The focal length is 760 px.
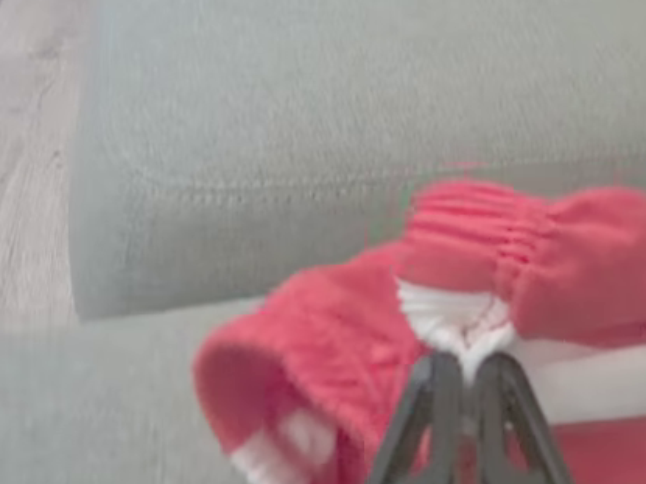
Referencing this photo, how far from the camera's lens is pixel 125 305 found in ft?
1.458

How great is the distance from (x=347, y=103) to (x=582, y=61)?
16.0cm

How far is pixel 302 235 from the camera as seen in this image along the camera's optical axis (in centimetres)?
42.1

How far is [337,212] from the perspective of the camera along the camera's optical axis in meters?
0.422

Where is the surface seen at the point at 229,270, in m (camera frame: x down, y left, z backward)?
(0.016, 0.048, -0.422)

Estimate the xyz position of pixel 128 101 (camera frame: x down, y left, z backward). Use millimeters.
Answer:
(-82, 112, -487)

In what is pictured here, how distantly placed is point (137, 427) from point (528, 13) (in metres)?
0.408

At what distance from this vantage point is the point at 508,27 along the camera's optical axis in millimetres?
512

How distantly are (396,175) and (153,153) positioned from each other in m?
0.133

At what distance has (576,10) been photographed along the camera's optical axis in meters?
0.534

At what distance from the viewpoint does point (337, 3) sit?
0.535 m

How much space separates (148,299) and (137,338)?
15.2cm

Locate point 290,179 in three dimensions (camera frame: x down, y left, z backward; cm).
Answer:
(-3.3, 1.6, -42.3)

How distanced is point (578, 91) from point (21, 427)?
36.4cm

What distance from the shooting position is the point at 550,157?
43.8cm

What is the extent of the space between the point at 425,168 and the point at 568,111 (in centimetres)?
10.2

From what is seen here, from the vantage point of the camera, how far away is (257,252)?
42.0 cm

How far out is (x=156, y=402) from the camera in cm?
25.2
